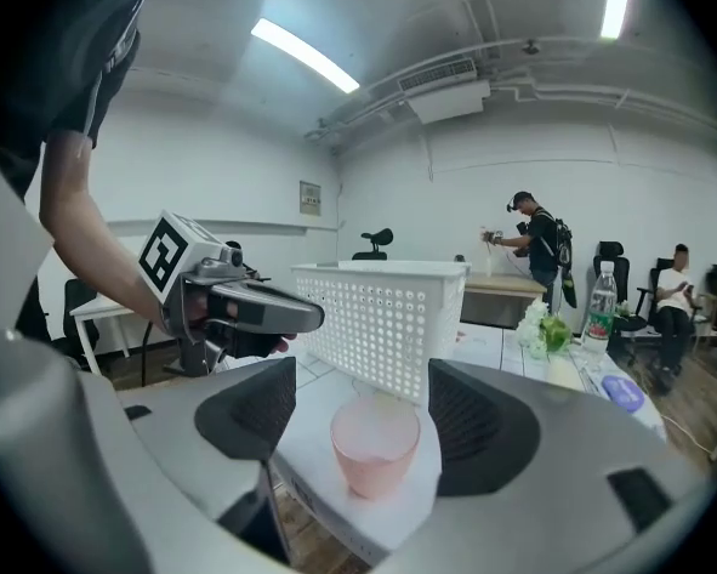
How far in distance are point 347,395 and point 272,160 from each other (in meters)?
3.147

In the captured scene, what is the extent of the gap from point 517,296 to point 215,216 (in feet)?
12.858

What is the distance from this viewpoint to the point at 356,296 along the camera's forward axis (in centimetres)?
30.8

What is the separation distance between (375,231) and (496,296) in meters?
2.109

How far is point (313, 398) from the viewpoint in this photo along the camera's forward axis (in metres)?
0.296

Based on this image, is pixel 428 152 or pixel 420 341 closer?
pixel 420 341

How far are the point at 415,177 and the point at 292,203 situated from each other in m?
1.970

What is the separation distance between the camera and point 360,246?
10.761 feet

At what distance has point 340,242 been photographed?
11.792ft

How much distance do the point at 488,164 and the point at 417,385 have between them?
9.202ft

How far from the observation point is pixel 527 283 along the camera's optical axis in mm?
1305

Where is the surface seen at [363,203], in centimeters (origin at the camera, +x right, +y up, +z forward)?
(8.6, 150.3, 309.0)

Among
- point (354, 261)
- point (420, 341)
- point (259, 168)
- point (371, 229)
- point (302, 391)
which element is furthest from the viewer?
point (371, 229)

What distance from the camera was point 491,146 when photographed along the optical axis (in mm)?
1681

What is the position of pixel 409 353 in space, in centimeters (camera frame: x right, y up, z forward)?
(7.6, -10.0, 26.2)

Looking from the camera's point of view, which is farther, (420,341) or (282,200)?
(282,200)

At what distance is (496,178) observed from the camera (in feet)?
5.815

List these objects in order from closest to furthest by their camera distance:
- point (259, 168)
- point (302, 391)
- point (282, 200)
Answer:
1. point (302, 391)
2. point (259, 168)
3. point (282, 200)

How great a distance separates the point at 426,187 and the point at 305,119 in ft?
7.180

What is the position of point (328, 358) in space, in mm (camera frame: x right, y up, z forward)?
(-66, -158, 388)

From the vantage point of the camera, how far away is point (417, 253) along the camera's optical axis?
104.26 inches

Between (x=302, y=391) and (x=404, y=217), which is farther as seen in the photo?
(x=404, y=217)

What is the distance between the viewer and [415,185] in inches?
96.47
